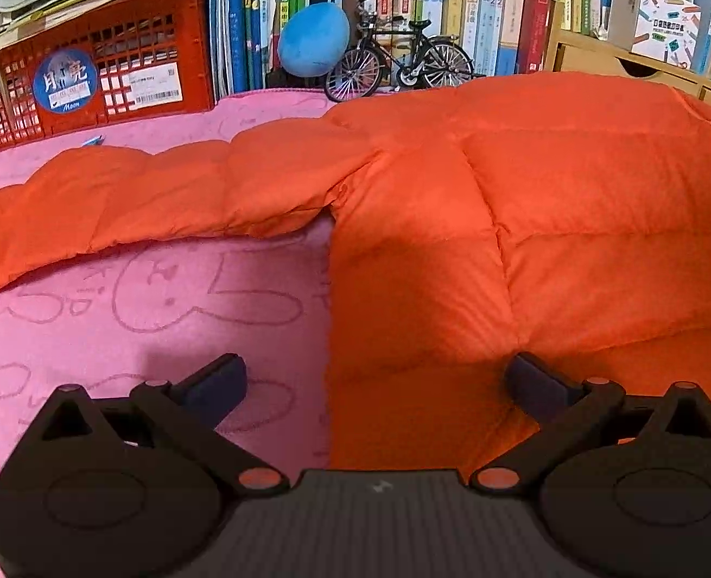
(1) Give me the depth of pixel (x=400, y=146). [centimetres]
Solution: 18.5 cm
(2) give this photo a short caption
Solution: puffy jacket on a pink cloth
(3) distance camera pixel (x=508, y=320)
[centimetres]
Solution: 13.6 cm
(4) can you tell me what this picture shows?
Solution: a gripper faces an orange puffy jacket spread out on a pink cloth, with a red basket, books, a blue roundish object and a model bicycle behind it.
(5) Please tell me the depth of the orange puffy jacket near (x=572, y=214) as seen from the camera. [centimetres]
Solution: 15.1 cm
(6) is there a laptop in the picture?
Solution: no, there's no laptop
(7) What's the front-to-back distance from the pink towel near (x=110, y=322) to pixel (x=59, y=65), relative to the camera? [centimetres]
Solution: 13.6 cm
